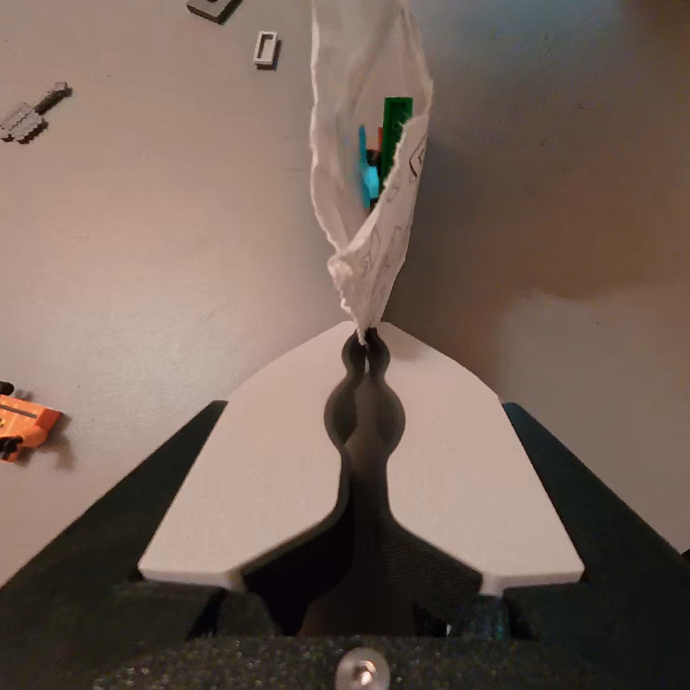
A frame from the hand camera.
How far away from the viewer does the table at (594, 228) sit? Reply in plain English. -> Its depth is about 160 millimetres.
Checking: how far is the white paper bag at (366, 193) from my camera right now? Reply in plain English. -> Roughly 104 millimetres from the viewpoint.
When you look at this picture and think about how far things are from the camera, which would you say is nearer, point (45, 413) or point (497, 587)? Reply in plain English. -> That's point (497, 587).
